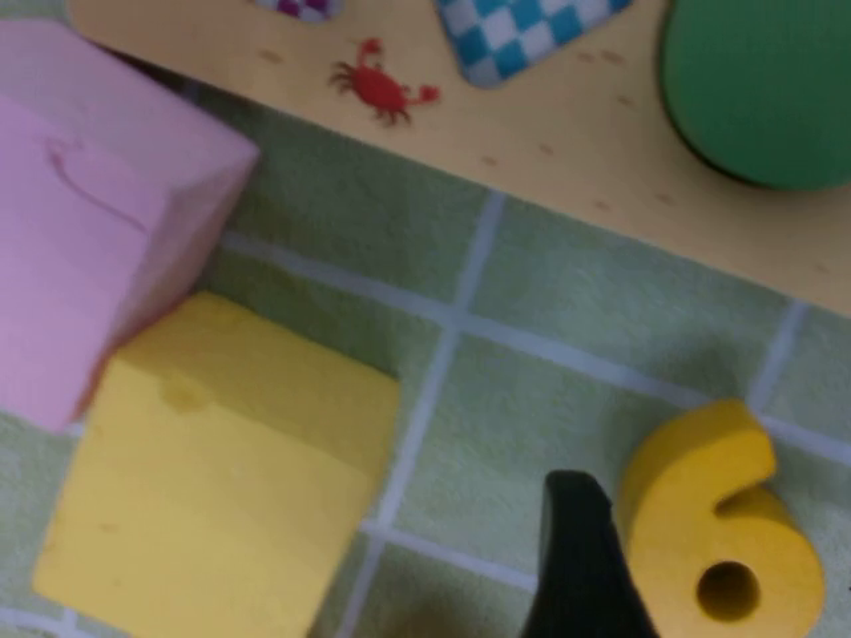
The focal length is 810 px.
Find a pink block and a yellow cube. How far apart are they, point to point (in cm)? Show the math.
Pink block: pixel (122, 182), depth: about 9.0 cm
Yellow cube: pixel (232, 457), depth: about 9.9 cm
Difference across the image: about 3.3 cm
Depth difference = 9.9 - 9.0 = 0.9 cm
Distance = sqrt(difference across the image^2 + depth difference^2) = sqrt(3.3^2 + 0.9^2) = 3.4 cm
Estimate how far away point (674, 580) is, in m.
0.123
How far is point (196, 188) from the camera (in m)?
0.100
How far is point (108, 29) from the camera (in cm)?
11.6
